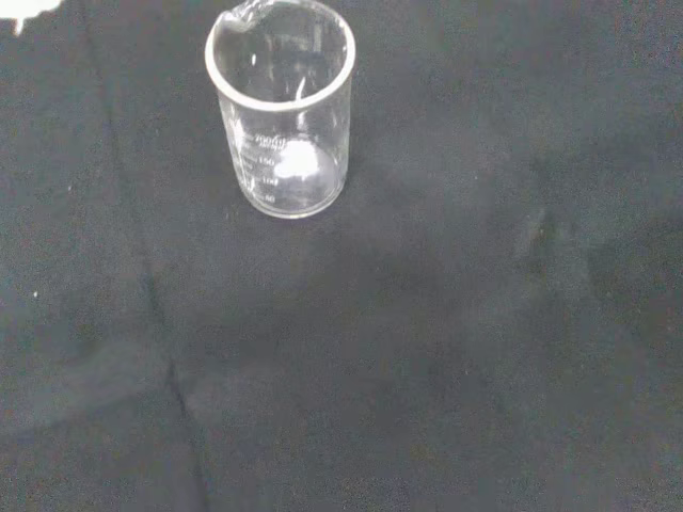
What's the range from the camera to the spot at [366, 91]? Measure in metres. 0.419 m.
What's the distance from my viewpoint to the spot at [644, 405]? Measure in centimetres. 32.9 cm.
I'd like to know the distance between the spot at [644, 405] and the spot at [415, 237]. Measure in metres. 0.145 m.
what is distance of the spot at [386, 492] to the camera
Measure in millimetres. 305 mm.
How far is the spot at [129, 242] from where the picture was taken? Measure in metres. 0.362 m.
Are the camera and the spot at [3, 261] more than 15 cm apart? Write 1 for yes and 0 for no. 1
